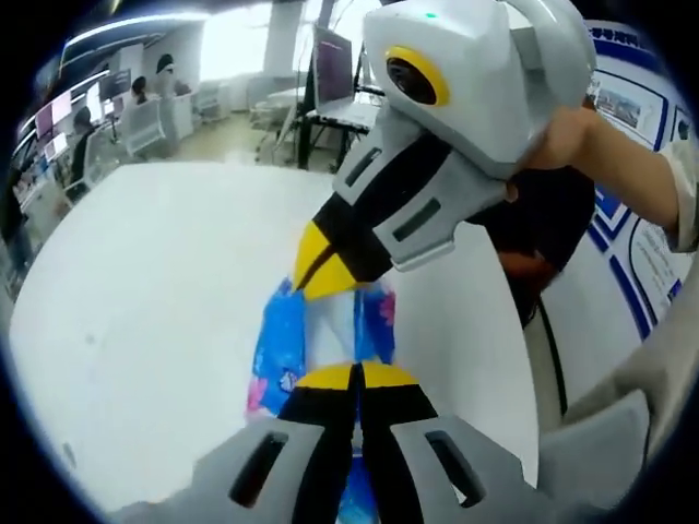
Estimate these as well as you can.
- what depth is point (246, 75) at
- 292.7cm.
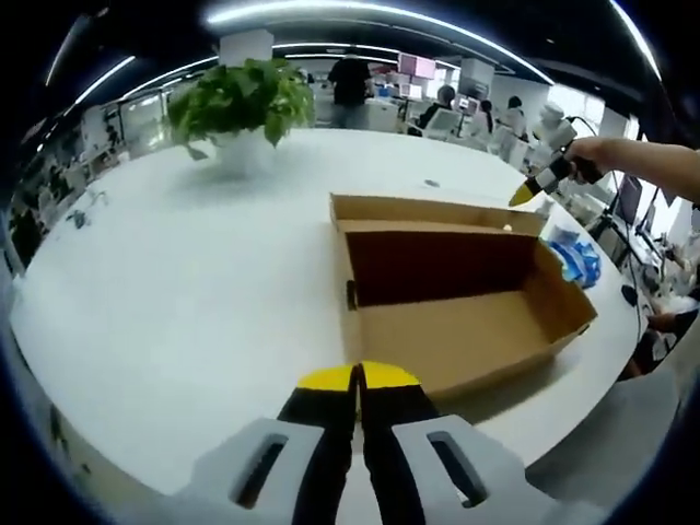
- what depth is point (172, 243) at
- 30.4cm.
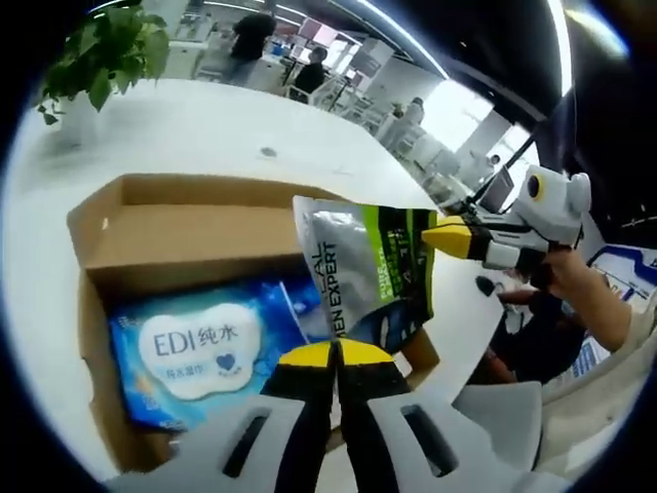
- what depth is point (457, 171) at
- 411.3cm.
